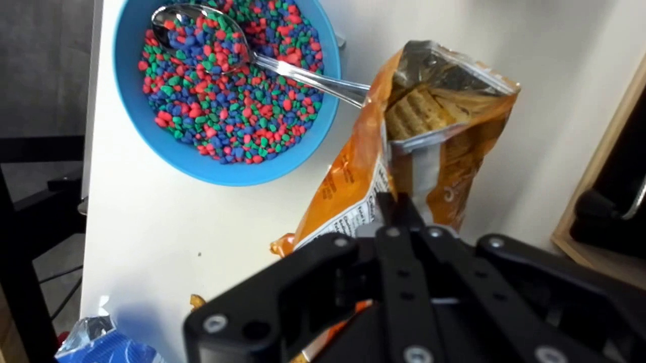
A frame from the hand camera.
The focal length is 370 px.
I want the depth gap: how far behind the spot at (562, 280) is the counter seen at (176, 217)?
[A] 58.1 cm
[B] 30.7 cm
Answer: B
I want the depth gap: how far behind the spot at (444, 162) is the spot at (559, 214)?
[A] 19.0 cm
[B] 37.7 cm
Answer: A
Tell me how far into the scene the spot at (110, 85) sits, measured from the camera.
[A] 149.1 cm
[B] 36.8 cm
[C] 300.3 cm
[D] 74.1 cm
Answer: B
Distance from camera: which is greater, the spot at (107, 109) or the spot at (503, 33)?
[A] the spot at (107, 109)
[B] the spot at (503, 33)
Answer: A
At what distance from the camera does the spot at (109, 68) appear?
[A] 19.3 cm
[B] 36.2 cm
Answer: B
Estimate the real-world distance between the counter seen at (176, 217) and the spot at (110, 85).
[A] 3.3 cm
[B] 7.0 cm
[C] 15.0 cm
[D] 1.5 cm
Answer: C
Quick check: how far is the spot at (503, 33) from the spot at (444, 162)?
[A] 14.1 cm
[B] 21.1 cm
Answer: B
